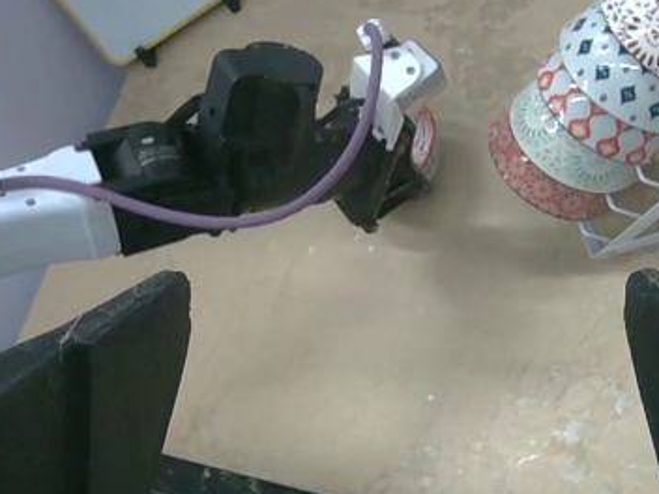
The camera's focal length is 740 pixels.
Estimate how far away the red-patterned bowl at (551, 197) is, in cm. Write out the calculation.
Actual size ~ 10.1 cm
Edges: (489, 135), (588, 218)
Apparent size = sqrt((588 - 489)**2 + (218 - 135)**2) = 129 px
Depth = focal length * actual size / apparent size = 740 * 10.1 / 129 = 57.9 cm
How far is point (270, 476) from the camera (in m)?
0.67
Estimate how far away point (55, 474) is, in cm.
9.5
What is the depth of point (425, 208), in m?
0.71
